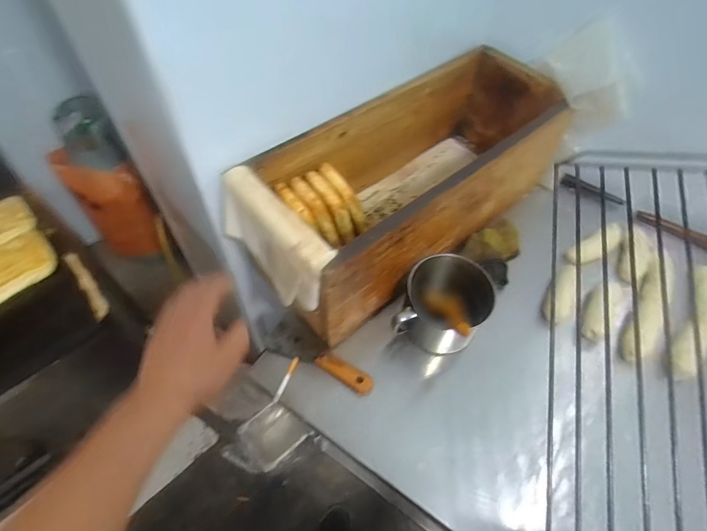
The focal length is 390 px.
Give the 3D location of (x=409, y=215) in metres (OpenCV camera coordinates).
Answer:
(0.078, -0.069, 0.544)

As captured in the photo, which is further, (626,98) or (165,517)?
(165,517)

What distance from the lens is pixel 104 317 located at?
0.566 metres

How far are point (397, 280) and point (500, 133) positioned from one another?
0.491 meters

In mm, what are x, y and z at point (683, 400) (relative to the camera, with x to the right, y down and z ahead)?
(337, 138, 402)

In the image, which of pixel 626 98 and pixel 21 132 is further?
pixel 21 132

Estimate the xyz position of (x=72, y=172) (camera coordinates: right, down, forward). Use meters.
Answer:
(-0.923, -0.307, 1.291)

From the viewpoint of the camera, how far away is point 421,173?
2.974 feet

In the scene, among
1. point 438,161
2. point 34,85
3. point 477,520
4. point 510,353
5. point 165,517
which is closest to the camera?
point 477,520

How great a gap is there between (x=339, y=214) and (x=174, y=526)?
3.558 feet

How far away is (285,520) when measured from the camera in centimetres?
120.0

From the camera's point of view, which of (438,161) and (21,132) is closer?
(438,161)

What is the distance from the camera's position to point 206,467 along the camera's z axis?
1.201 m

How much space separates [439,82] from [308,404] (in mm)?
719

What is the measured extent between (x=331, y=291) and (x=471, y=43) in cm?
77.4

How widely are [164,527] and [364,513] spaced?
0.577 metres

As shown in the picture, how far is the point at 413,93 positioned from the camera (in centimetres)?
75.9

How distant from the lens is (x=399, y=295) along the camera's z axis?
0.725 m

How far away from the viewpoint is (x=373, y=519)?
47.04 inches

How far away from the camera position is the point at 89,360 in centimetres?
57.0

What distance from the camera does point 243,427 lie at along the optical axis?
121.6cm

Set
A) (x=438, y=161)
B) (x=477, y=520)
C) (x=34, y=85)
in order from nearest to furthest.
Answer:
(x=477, y=520) → (x=438, y=161) → (x=34, y=85)

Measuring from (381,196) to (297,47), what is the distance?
22.64 inches
